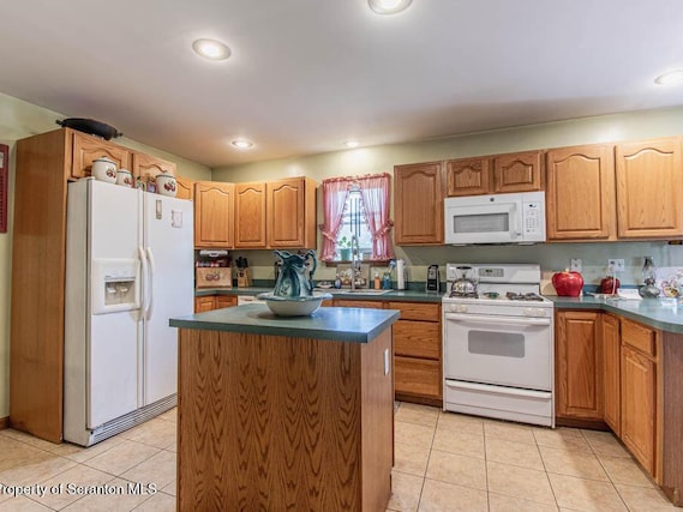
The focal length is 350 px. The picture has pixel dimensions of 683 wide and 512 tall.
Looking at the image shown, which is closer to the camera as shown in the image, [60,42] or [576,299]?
[60,42]

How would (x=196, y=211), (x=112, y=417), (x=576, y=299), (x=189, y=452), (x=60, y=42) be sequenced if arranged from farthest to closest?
(x=196, y=211) → (x=576, y=299) → (x=112, y=417) → (x=60, y=42) → (x=189, y=452)

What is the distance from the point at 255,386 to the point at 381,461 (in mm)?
699

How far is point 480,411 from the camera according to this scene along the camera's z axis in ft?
9.15

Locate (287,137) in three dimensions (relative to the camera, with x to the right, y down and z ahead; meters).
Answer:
(-0.55, -1.19, 3.48)

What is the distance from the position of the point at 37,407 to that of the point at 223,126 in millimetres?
2624

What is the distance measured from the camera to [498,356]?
108 inches

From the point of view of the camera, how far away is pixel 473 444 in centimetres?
240

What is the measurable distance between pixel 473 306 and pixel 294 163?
2567 mm

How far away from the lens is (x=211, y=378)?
154cm

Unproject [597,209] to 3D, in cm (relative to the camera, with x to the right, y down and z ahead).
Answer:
(202, -37, 285)

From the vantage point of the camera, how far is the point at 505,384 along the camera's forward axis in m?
2.72

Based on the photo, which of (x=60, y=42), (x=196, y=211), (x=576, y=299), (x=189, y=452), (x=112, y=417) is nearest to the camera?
(x=189, y=452)

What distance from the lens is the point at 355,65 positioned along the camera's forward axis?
226 centimetres

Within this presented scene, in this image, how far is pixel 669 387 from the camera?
184cm

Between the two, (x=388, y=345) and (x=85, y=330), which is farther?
(x=85, y=330)

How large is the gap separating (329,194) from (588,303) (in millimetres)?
2549

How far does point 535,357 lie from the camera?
266 cm

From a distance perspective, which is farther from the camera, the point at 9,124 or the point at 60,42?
the point at 9,124

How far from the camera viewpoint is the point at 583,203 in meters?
2.88

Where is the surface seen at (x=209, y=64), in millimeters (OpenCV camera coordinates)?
(-847, -1228, 2192)

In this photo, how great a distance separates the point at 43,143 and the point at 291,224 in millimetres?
2170

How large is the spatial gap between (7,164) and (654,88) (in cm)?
480
